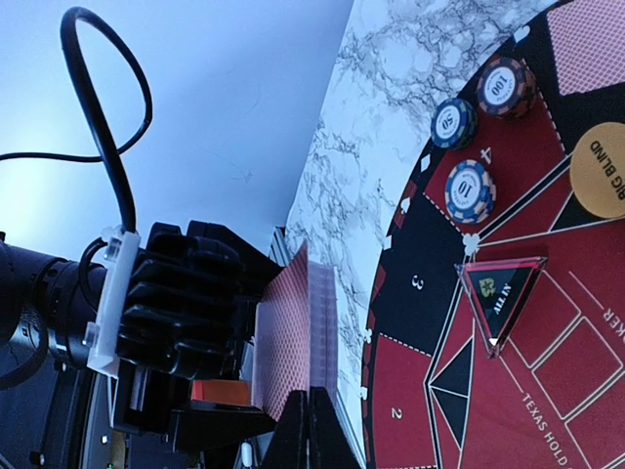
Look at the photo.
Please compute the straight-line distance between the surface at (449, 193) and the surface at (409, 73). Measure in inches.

Roughly 6.2 inches

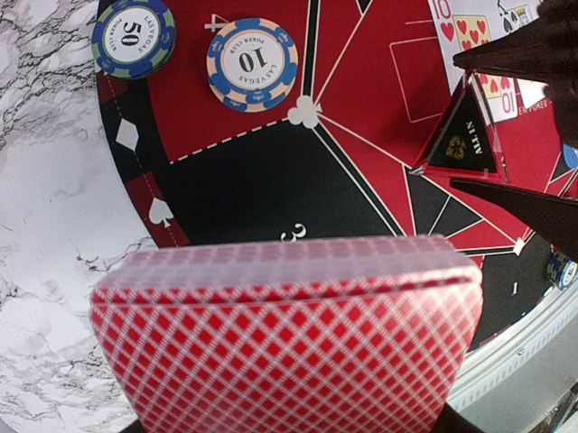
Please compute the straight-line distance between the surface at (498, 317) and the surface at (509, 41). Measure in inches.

Roughly 9.4 inches

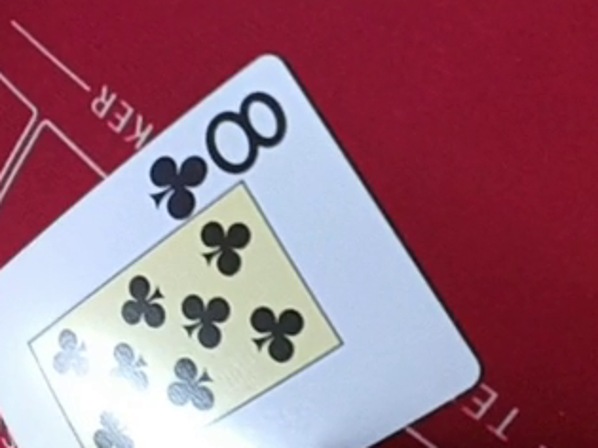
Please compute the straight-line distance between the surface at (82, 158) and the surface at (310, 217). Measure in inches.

Roughly 1.8 inches

